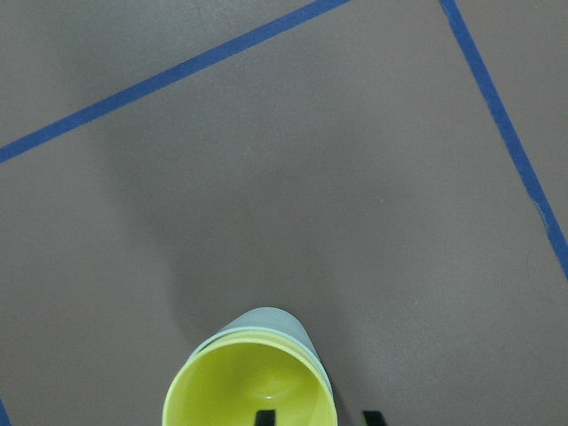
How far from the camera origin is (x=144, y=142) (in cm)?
28.8

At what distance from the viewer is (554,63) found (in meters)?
0.279

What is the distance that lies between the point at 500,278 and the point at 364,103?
0.498ft

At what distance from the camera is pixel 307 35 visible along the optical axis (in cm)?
28.5

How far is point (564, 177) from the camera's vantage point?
27.9 cm

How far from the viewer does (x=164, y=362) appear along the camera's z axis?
0.287 meters

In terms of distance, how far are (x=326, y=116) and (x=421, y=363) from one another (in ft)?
0.598

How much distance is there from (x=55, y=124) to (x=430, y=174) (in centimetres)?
26.6

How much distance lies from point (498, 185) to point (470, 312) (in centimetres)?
9.0

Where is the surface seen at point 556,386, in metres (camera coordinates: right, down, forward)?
(0.187, 0.120, 0.278)

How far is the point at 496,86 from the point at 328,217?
146 millimetres

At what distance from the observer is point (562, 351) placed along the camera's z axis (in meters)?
0.278

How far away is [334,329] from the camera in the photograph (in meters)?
0.283

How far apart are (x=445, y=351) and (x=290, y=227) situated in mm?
136

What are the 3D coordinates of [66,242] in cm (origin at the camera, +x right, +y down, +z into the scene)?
(-15.5, 2.2, 29.0)

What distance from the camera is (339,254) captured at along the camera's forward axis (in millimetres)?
283

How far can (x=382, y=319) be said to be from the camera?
0.926 ft

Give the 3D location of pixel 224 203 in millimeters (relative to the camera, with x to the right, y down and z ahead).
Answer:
(-42, -6, 286)
